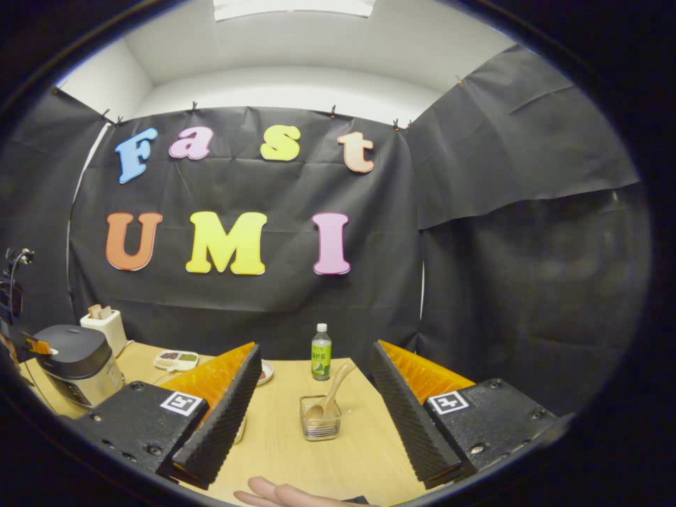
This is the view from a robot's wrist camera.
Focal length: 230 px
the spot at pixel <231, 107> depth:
92.9 centimetres
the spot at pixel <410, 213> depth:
110.2 centimetres
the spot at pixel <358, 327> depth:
97.1 centimetres
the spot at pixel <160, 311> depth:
72.5 centimetres
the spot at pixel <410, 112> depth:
132.3 centimetres
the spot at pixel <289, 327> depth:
91.0 centimetres
